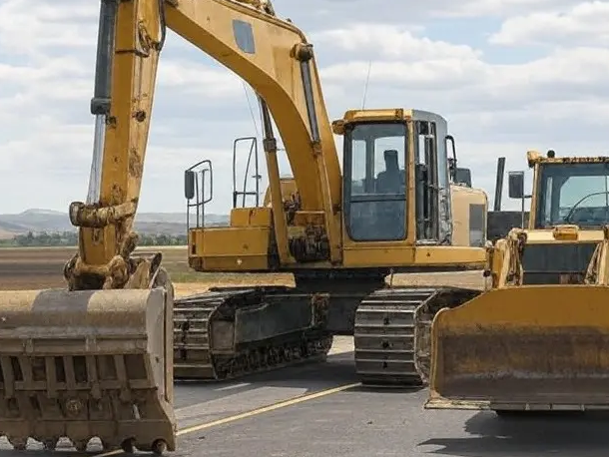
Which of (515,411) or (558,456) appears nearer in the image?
(558,456)

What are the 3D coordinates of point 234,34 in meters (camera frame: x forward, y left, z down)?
(17.49, 0.86, -2.37)

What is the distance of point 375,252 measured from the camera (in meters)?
20.4

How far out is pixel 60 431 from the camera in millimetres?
12324

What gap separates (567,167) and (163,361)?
13.1 m

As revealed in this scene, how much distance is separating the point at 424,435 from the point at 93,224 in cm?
386

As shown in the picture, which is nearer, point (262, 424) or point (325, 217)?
point (262, 424)

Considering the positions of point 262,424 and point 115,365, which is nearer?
point 115,365

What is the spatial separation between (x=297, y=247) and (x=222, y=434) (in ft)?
23.3

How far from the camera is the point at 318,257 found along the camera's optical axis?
20794 millimetres

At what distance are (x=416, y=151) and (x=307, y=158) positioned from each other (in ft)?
5.13

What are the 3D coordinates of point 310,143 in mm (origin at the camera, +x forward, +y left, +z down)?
(20273, -92, -1210)

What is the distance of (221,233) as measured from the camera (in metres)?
21.2

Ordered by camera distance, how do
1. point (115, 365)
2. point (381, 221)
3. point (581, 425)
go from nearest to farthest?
point (115, 365), point (581, 425), point (381, 221)

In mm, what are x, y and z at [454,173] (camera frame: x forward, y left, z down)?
(21495, -2259, -833)

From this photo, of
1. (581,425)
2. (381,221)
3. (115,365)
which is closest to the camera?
(115,365)

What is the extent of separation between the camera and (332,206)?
20.7 m

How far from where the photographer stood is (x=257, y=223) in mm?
21173

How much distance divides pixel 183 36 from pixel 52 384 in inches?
219

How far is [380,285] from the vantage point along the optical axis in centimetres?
2124

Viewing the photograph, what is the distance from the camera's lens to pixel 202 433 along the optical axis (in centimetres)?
1411

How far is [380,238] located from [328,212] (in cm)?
85

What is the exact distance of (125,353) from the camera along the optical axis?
11.9m
